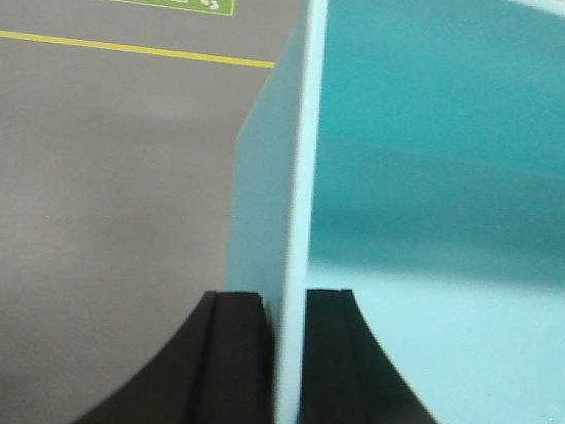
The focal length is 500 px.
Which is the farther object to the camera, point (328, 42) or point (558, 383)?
point (558, 383)

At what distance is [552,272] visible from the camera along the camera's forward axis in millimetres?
263

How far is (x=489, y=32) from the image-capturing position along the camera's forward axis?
0.153 m

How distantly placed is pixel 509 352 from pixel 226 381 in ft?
0.594

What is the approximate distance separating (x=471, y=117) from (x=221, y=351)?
0.535ft

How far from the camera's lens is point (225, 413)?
8.2 centimetres

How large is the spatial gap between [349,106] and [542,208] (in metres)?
0.138

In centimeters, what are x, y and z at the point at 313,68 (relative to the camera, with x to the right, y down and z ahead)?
(0.7, -3.4, 11.6)

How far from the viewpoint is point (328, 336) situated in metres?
0.097

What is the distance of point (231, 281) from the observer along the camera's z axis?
0.194 metres

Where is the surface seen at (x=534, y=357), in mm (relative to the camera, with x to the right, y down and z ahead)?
(112, 64, 234)

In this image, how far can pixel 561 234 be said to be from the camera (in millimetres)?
279

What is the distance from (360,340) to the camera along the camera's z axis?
97 millimetres

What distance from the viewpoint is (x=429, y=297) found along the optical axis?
0.228 meters

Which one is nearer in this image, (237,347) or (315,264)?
(237,347)

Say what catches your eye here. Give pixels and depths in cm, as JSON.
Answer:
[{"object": "bin", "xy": [444, 159], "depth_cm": 24.8}]

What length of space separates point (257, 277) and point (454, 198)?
0.144 metres

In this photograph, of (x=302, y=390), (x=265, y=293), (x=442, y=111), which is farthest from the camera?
(x=442, y=111)
